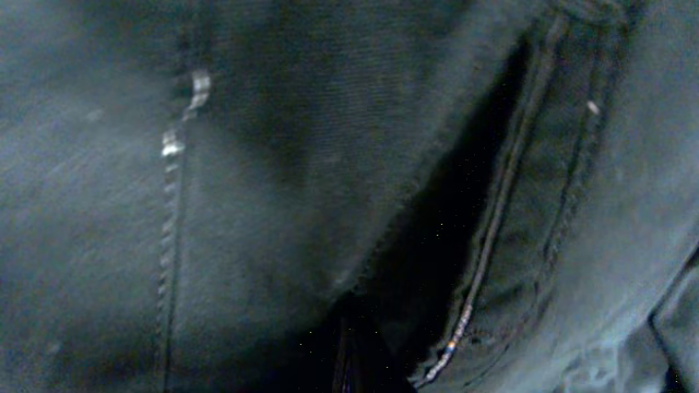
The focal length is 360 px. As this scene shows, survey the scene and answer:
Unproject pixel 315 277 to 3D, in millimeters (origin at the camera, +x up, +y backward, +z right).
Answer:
(-19, -83, -8)

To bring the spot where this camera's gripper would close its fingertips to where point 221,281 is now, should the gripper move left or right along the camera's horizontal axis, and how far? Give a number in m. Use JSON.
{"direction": "left", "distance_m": 0.026}

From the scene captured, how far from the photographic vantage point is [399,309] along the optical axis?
3.93 inches

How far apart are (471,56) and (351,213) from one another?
43mm

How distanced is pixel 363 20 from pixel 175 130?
0.122ft

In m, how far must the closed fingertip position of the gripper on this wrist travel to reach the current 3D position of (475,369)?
0.061

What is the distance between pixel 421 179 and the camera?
0.084 metres

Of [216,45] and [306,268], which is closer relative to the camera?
[216,45]

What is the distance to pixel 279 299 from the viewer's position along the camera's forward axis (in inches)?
3.16

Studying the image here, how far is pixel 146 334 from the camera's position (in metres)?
0.071

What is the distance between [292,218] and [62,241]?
0.039 metres

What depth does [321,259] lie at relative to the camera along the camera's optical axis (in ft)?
0.268

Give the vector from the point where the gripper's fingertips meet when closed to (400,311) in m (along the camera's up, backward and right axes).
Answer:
(0.001, -0.005, 0.015)

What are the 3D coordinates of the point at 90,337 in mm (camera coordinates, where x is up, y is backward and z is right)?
(-27, -66, -49)

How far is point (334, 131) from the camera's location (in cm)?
7.1

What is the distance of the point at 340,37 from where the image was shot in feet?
0.200

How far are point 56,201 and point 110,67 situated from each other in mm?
23

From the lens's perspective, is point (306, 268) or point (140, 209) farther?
point (306, 268)

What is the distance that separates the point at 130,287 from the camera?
0.215 feet

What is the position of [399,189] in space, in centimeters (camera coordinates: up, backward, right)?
(0.2, -8.3, 1.1)

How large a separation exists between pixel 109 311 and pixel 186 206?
0.082 feet

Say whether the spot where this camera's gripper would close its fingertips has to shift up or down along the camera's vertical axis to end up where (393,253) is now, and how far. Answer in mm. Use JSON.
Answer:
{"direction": "up", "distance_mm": 19}

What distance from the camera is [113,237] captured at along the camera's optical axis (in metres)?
0.060
